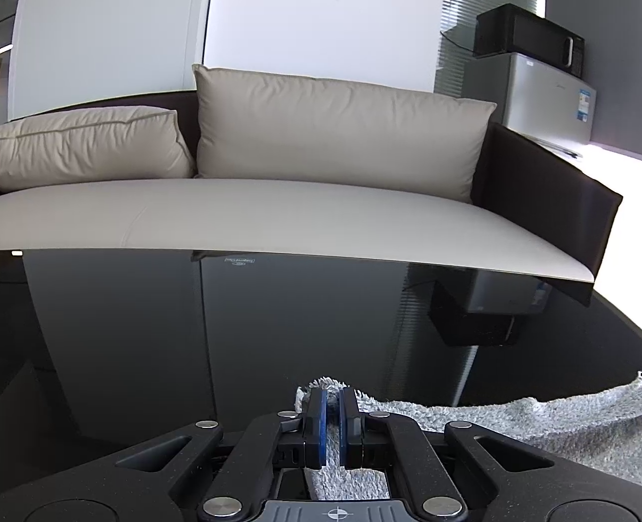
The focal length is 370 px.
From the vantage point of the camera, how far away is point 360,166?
1120 mm

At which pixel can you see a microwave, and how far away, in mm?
[527,34], 1216 mm

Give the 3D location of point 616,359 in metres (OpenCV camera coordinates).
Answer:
(0.319, 0.095, 0.299)

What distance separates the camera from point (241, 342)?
0.295 metres

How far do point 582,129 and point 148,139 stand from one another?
164.7 centimetres

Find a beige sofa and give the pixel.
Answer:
(252, 209)

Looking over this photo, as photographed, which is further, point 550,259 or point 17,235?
point 550,259

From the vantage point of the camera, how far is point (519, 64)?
1165 mm

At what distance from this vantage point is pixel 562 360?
296 mm

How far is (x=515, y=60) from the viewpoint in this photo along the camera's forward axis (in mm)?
1162

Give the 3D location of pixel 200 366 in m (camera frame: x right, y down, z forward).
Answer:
(-0.091, 0.077, 0.262)

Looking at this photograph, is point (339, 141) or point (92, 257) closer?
point (92, 257)

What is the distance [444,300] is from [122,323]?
0.329 metres

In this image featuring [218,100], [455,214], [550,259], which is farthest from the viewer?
[218,100]

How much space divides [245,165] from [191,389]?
0.977 meters

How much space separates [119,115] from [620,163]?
1817 millimetres

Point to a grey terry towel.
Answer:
(577, 434)

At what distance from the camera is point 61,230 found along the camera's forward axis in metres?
0.589

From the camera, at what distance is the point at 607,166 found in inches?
47.24

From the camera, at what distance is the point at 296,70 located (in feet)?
4.313

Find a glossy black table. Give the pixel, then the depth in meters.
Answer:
[202, 339], 0.293 meters
